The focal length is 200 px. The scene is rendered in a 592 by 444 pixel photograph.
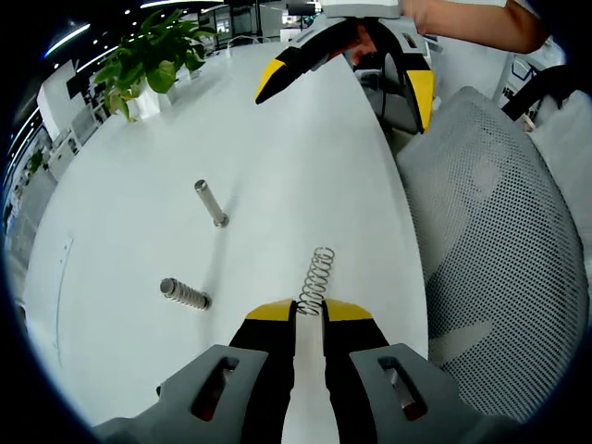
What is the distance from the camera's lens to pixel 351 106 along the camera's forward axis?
34.6 centimetres

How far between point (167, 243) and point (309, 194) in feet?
0.560

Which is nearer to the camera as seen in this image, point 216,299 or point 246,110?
point 216,299

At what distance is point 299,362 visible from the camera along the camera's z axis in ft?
0.412

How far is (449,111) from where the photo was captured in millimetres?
165

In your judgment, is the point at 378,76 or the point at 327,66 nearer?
the point at 327,66

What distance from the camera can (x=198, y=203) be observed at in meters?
0.209

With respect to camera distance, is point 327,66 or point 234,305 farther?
point 327,66

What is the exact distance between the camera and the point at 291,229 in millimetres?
192

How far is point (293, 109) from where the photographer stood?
32.9 centimetres

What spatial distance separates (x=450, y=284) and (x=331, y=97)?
407mm

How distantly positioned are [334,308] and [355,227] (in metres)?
0.113

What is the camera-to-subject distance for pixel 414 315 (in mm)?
144

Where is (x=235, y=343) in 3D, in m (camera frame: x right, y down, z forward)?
(-0.028, 0.051, 0.064)

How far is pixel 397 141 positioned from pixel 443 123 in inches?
52.60

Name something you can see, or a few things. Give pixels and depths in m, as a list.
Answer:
- spring (316, 276): 0.167 m

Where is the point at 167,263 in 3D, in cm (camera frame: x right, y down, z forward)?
(-14.4, 4.9, 16.7)

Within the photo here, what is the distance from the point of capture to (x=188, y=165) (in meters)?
0.247
